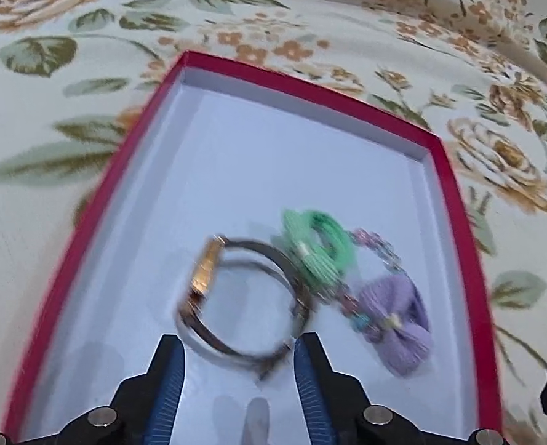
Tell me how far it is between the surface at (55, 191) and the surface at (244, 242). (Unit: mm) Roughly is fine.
107 mm
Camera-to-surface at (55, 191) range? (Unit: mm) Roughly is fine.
181 mm
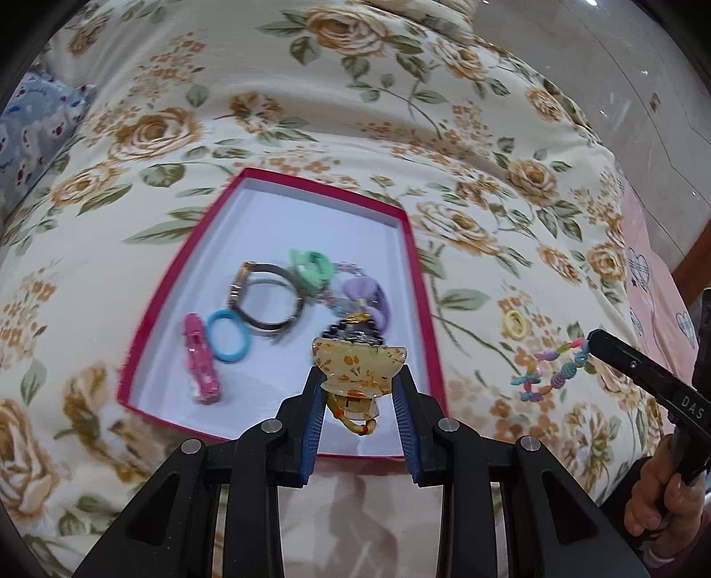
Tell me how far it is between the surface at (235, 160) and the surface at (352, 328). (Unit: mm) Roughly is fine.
324 mm
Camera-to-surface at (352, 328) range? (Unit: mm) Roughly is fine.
215 mm
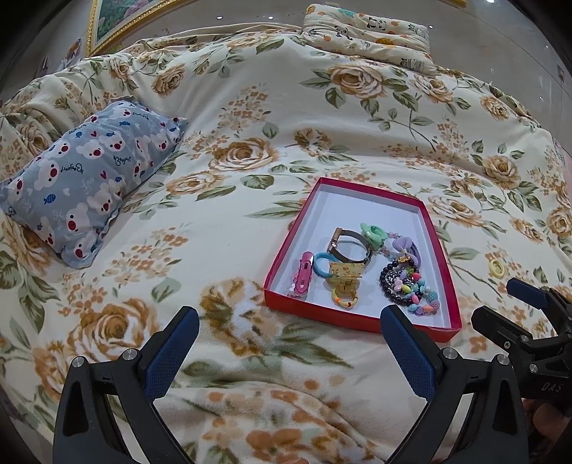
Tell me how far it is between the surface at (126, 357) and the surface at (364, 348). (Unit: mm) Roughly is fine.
194 mm
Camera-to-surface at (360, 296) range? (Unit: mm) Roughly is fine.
235 mm
